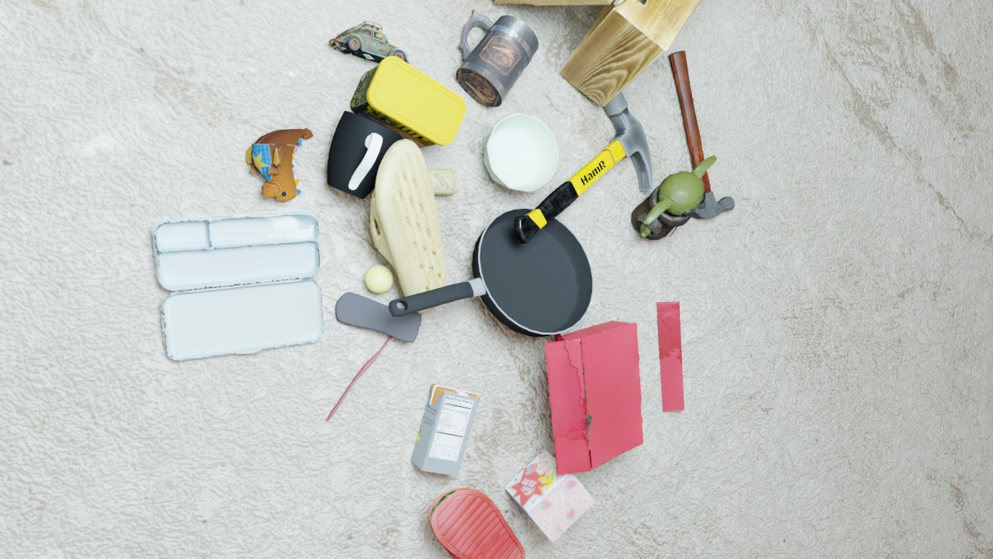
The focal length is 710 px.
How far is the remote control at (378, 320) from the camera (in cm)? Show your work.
Opposite edges: (335, 304), (418, 329)
True span across the view ≈ 12.5 cm
Span in the image = sqrt((418 - 335)^2 + (329 - 304)^2) = 87 px
Depth = focal length * true span / span in the image = 710 * 12.5 / 87 = 102.0 cm
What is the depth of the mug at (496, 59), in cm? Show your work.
Opposite edges: (517, 17), (467, 93)
True span across the view ≈ 13.4 cm
Span in the image = sqrt((517 - 467)^2 + (93 - 17)^2) = 91 px
Depth = focal length * true span / span in the image = 710 * 13.4 / 91 = 104.5 cm
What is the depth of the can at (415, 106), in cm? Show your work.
Opposite edges: (361, 78), (460, 126)
True span across the view ≈ 15.0 cm
Span in the image = sqrt((460 - 361)^2 + (126 - 78)^2) = 110 px
Depth = focal length * true span / span in the image = 710 * 15.0 / 110 = 96.8 cm
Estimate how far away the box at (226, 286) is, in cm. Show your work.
Opposite edges: (158, 284), (319, 285)
True span across the view ≈ 21.1 cm
Span in the image = sqrt((319 - 158)^2 + (285 - 284)^2) = 161 px
Depth = focal length * true span / span in the image = 710 * 21.1 / 161 = 93.0 cm
